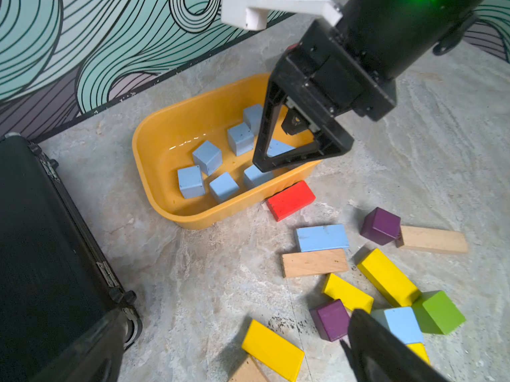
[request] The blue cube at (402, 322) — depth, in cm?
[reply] about 22.6 cm
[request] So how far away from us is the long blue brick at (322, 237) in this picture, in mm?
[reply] about 281 mm
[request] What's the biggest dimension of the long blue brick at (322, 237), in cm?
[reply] about 6.4 cm
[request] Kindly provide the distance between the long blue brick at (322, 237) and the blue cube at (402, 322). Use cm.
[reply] about 10.7 cm
